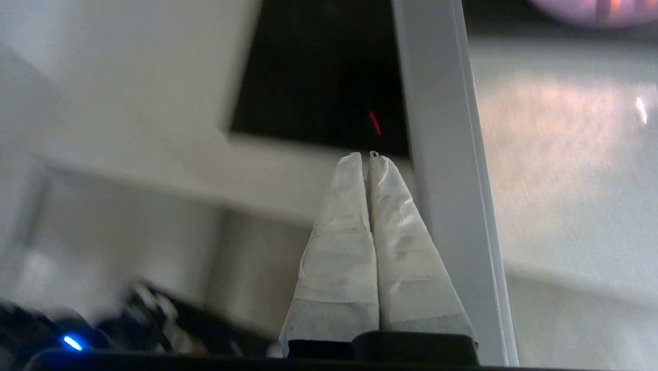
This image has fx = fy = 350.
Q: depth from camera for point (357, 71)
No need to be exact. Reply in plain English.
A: Approximately 48 cm.
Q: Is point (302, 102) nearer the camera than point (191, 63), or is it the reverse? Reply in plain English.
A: Point (302, 102) is closer.
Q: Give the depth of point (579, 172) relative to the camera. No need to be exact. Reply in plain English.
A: It's about 38 cm away.
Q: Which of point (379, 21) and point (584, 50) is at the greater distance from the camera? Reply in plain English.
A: Point (379, 21), by depth.
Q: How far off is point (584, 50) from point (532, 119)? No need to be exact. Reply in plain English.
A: It's about 10 cm.
